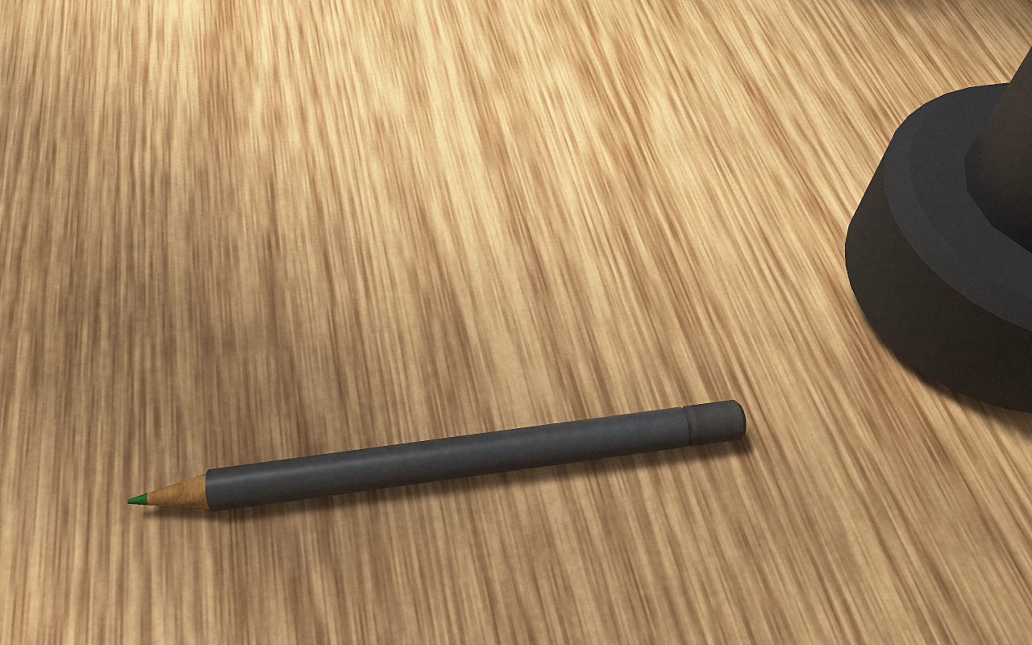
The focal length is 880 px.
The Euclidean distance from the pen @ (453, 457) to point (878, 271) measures 4.0 inches.
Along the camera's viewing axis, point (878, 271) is 7.8 inches out.
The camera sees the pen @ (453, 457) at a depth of 7.1 inches.
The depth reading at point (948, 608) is 6.8 inches.
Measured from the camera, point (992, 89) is 8.0 inches away.
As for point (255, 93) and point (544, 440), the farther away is point (255, 93).
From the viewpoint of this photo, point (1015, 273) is 6.9 inches away.
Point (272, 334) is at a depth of 8.2 inches.
